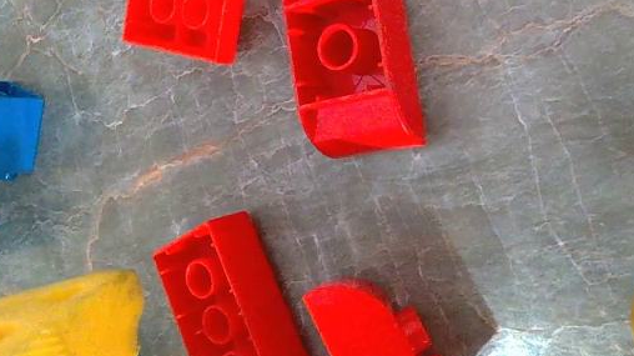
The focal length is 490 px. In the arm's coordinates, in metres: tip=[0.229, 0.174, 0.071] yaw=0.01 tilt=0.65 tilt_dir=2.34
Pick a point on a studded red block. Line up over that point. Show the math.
Studded red block: at (184, 3)
Where the gripper would land: (478, 230)
Error right in the image ~ -0.095 m
Error up in the image ~ 0.072 m
Image right, in the arm's axes = (cos(yaw), sin(yaw)) = (cos(0.01), sin(0.01)) = (1.000, 0.010)
Image up, in the arm's axes = (-sin(yaw), cos(yaw)) = (-0.010, 1.000)
Move = error right * image right + error up * image up = -0.095 * (1.000, 0.010) + 0.072 * (-0.010, 1.000) = (-0.096, 0.071) m
Goal = tip + move = (0.229, 0.174) + (-0.096, 0.071) = (0.133, 0.245) m
Distance to move = sqrt((-0.096)**2 + 0.071**2) = 0.119 m
Lined up already (within 0.02 m)? 0.119 >= 0.02, so no
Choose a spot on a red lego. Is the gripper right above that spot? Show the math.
Red lego: at (355, 86)
Where the gripper would land: (478, 230)
Error right in the image ~ -0.033 m
Error up in the image ~ 0.043 m
Image right, in the arm's axes = (cos(yaw), sin(yaw)) = (cos(0.01), sin(0.01)) = (1.000, 0.010)
Image up, in the arm's axes = (-sin(yaw), cos(yaw)) = (-0.010, 1.000)
Move = error right * image right + error up * image up = -0.033 * (1.000, 0.010) + 0.043 * (-0.010, 1.000) = (-0.033, 0.043) m
Goal = tip + move = (0.229, 0.174) + (-0.033, 0.043) = (0.196, 0.217) m
Distance to move = sqrt((-0.033)**2 + 0.043**2) = 0.054 m
Lined up (within 0.02 m)? 0.054 >= 0.02, so no
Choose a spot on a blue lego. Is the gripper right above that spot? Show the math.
Blue lego: at (11, 108)
Where the gripper would land: (478, 230)
Error right in the image ~ -0.216 m
Error up in the image ~ 0.037 m
Image right, in the arm's axes = (cos(yaw), sin(yaw)) = (cos(0.01), sin(0.01)) = (1.000, 0.010)
Image up, in the arm's axes = (-sin(yaw), cos(yaw)) = (-0.010, 1.000)
Move = error right * image right + error up * image up = -0.216 * (1.000, 0.010) + 0.037 * (-0.010, 1.000) = (-0.216, 0.035) m
Goal = tip + move = (0.229, 0.174) + (-0.216, 0.035) = (0.013, 0.209) m
Distance to move = sqrt((-0.216)**2 + 0.035**2) = 0.219 m
Lined up (within 0.02 m)? 0.219 >= 0.02, so no
